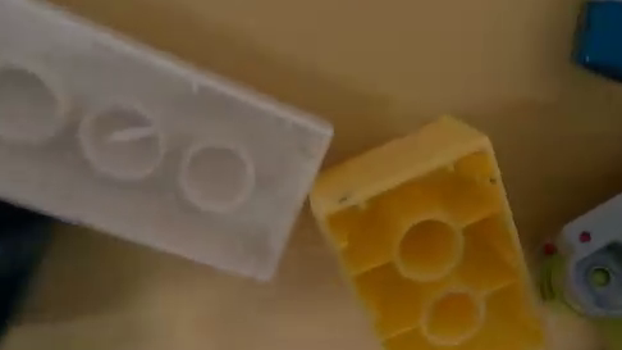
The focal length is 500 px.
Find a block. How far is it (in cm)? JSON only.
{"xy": [414, 214], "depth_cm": 9.1}
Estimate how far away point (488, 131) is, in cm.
11.1
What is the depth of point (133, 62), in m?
0.08
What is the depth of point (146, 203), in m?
0.09
